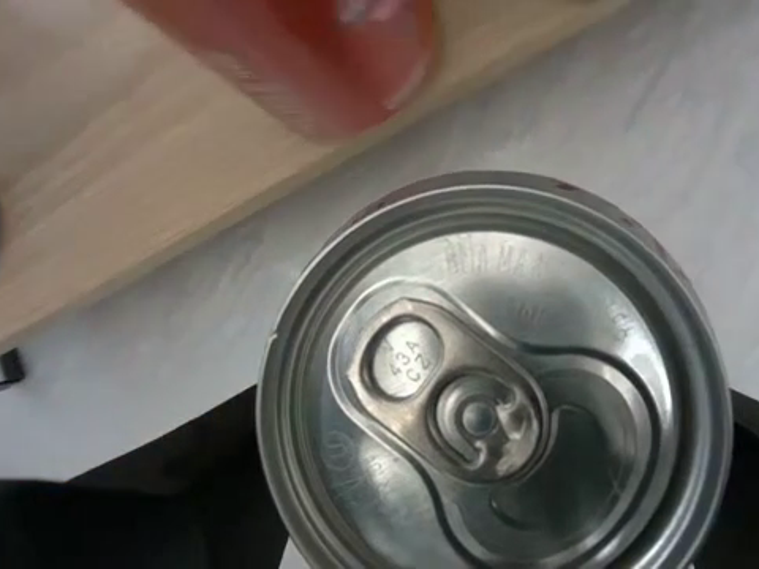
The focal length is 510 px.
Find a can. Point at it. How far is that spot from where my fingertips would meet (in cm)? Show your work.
Where the fingertips would meet: pixel (468, 379), depth ≈ 11.0 cm
Can: pixel (495, 413), depth ≈ 6.7 cm
Ahead = object depth − fingertip depth = 6.7 − 11.0 = -4.3 cm
Right of the fingertips ≈ 0.0 cm
Down from the fingertips ≈ -0.3 cm
Total distance = √(ahead² + right² + down²) = √((-4.3)² + 0.0² + (-0.3)²) = 4.3 cm
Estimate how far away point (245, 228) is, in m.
0.219
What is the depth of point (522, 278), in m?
0.068
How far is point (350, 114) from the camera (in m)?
0.144
